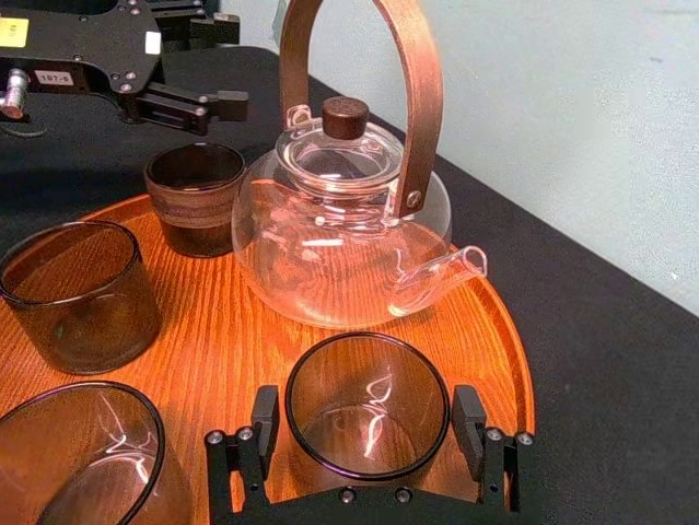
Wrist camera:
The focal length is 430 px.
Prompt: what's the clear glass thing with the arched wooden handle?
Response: a teapot

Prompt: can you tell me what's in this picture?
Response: a clear glass teapot and several dark-tinted glass cups sit on a round wooden tray on a black surface, with a robot gripper around one cup and another robot arm at the upper left.

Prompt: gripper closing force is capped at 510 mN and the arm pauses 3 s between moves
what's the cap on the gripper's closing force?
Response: the closing force is capped at 510 mN.

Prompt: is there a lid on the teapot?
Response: yes, there is

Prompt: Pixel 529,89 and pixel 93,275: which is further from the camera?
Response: Pixel 529,89

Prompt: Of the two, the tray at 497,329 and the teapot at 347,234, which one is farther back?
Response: The tray

